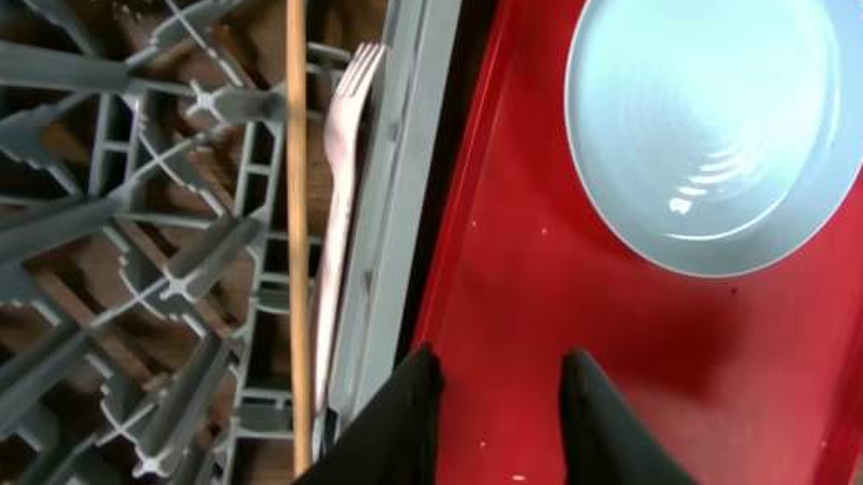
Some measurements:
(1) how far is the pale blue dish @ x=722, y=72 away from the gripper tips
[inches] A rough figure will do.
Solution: Estimated at 10in.
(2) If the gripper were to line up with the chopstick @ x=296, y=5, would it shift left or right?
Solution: Looks like left.
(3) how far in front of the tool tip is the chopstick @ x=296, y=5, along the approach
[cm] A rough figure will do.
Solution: 14cm from the fingertips.
